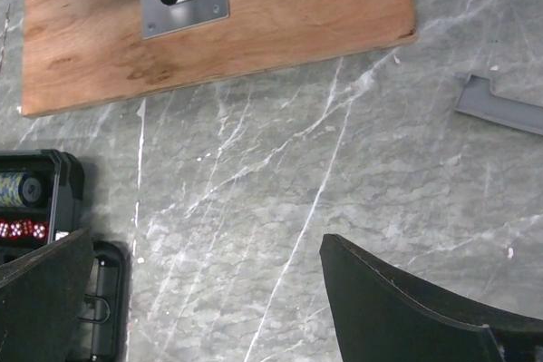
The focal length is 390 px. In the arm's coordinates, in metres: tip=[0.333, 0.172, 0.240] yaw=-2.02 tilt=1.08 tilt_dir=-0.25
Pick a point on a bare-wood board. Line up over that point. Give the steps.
Bare-wood board: pixel (307, 17)
Going straight down, the gripper lands at: (302, 251)
Offset right in the image ~ 0.015 m
Offset up in the image ~ 0.222 m
Image right, in the arm's axes = (cos(yaw), sin(yaw)) = (cos(-2.02), sin(-2.02)) = (-0.434, -0.901)
Image up, in the arm's axes = (-sin(yaw), cos(yaw)) = (0.901, -0.434)
Move = offset right * image right + offset up * image up = 0.015 * (-0.434, -0.901) + 0.222 * (0.901, -0.434) = (0.194, -0.110) m
Target = tip + move = (0.333, 0.172) + (0.194, -0.110) = (0.527, 0.062) m
Distance to move = sqrt(0.194**2 + (-0.110)**2) = 0.223 m
Lined up to begin with (within 0.02 m)? 0.223 >= 0.02, so no
